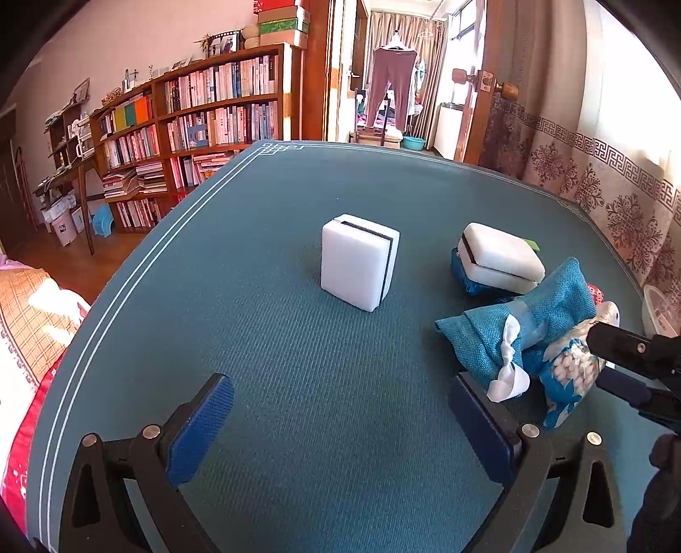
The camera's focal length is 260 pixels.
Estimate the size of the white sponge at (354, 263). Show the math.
Physical span ~ 5.7 cm
Edge pixels: (347, 302), (363, 219)
Span in the image = sqrt((363 - 347)**2 + (302 - 219)**2) = 85 px
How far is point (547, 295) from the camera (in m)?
0.122
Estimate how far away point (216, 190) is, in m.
0.307
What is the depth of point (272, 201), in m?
0.283
